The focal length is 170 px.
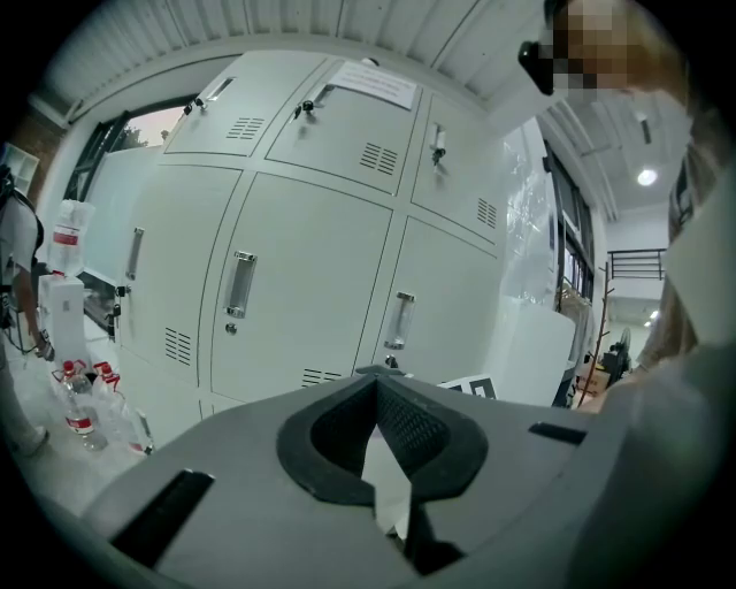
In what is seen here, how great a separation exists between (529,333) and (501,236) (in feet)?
0.858

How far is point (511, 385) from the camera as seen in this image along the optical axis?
35.0cm

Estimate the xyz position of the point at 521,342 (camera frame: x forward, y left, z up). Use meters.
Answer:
(0.342, -0.374, -0.122)

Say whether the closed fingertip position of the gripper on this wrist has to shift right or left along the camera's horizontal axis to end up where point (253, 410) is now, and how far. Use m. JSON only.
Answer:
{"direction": "left", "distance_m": 0.060}

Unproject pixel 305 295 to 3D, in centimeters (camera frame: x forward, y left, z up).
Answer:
(27.4, 10.7, -0.3)

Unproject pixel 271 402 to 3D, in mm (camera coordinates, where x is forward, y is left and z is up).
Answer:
(70, 48, -53)

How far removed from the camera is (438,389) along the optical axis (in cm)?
9.0

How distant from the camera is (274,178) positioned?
250 mm

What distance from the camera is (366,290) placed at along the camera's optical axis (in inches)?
11.75

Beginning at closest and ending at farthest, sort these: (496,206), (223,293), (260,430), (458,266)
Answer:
(260,430)
(223,293)
(458,266)
(496,206)

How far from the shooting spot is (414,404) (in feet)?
0.239

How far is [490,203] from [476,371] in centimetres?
43.3

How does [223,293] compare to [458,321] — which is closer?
[223,293]

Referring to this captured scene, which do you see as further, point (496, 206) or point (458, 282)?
point (496, 206)

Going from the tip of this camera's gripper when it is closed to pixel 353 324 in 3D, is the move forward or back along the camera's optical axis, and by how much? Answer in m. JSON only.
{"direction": "forward", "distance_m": 0.186}

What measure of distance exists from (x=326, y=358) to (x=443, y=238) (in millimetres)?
323

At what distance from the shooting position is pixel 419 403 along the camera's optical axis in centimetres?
7.3

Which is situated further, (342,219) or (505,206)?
(505,206)

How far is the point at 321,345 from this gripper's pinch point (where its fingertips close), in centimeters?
20.0

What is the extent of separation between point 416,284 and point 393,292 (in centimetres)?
4.9

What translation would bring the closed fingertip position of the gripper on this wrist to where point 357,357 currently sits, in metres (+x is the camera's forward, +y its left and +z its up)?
(0.190, 0.032, -0.061)

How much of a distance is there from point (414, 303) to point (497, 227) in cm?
31.4

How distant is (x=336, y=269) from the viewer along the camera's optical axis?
0.285m

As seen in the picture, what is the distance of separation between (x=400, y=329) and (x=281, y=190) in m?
0.329

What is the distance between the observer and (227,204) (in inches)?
9.12

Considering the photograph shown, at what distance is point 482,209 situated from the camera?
36.0 centimetres

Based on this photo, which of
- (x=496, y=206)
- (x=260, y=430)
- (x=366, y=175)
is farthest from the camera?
(x=496, y=206)
